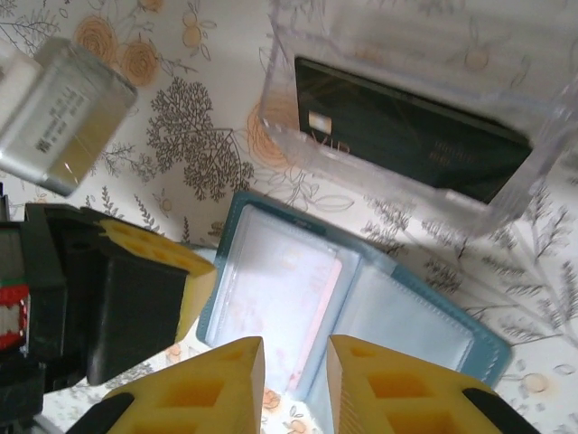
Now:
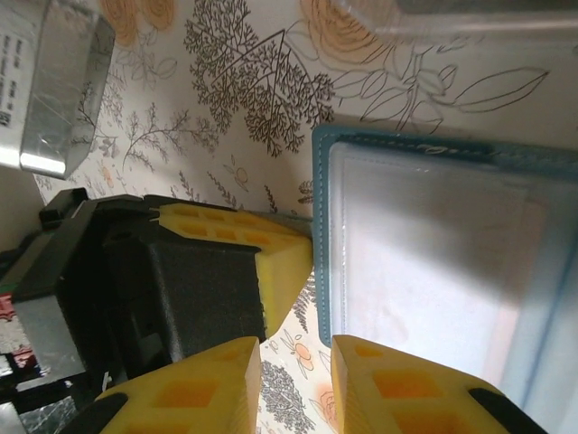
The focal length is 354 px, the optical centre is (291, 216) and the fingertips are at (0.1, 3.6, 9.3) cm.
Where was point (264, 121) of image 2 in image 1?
[199, 175]
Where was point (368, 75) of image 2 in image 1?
[275, 174]
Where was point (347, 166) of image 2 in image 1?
[251, 220]
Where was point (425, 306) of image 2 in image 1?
[277, 310]
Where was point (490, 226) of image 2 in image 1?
[318, 268]
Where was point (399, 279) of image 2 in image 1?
[266, 292]
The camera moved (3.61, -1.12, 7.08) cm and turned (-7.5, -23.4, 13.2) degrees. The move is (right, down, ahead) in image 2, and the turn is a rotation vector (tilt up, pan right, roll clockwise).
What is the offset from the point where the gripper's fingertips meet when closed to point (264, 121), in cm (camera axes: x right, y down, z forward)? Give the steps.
Same point in image 1: (199, 175)
Lens distortion: small
Corrected for the turn = (199, 175) rotated by (7.5, 23.4, -13.2) degrees = (332, 134)
Parallax in x = 332 - 264 = 68 px
Pixels from centre = 332 - 291 = 41 px
Depth = (focal length * move right - pixels from centre * move ahead) / parallax = (354 * 3.61 - 41 * 7.08) / 68 = (1277.94 - 290.28) / 68 = 987.66 / 68 = 14.5 cm
Right of the camera = (x - centre x) * depth / focal length = (264 - 291) * 14.5 / 354 = -1.1 cm
Down from the camera = (y - centre y) * depth / focal length = (121 - 216) * 14.5 / 354 = -3.9 cm
From the fingertips = (right, down, depth) - fingertips = (-1.1, -3.9, 14.5) - (0.1, 3.6, 9.3) = (-1.2, -7.5, 5.2) cm
Would the fingertips close on that exact spot? no
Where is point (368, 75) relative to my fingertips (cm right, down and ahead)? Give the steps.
Same point in image 1: (275, 174)
Lens distortion: small
Corrected for the turn = (275, 174) rotated by (7.5, 23.4, -13.2) degrees = (410, 109)
Parallax in x = 410 - 368 = 42 px
Pixels from centre = 410 - 291 = 119 px
Depth = (focal length * move right - pixels from centre * move ahead) / parallax = (354 * 3.61 - 119 * 7.08) / 42 = (1277.94 - 842.52) / 42 = 435.42 / 42 = 10.4 cm
Right of the camera = (x - centre x) * depth / focal length = (368 - 291) * 10.4 / 354 = 2.3 cm
Down from the camera = (y - centre y) * depth / focal length = (75 - 216) * 10.4 / 354 = -4.1 cm
From the fingertips = (right, down, depth) - fingertips = (2.3, -4.1, 10.4) - (0.1, 3.6, 9.3) = (2.2, -7.7, 1.1) cm
Would the fingertips close on that exact spot? no
